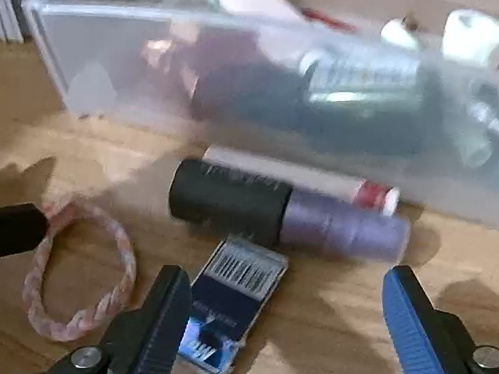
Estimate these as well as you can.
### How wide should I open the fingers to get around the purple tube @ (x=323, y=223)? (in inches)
0.7

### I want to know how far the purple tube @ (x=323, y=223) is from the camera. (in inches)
5.8

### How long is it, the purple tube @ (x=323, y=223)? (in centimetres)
4.6

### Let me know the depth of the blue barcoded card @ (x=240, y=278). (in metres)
0.147

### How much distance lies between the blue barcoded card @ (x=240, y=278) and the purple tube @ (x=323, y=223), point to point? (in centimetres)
3.6

